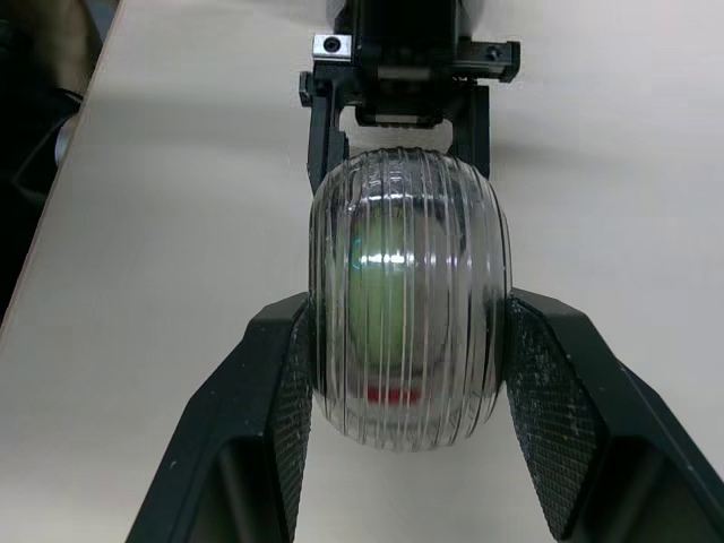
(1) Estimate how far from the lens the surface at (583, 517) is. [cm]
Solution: 6.3 cm.
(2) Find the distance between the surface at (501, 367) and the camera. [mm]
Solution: Looks like 91 mm.
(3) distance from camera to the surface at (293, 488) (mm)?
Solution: That's 72 mm.
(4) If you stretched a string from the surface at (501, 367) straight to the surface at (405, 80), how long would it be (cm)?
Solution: Close to 11.4 cm.
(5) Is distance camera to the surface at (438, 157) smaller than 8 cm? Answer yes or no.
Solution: no
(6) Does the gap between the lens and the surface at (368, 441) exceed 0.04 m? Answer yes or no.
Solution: yes
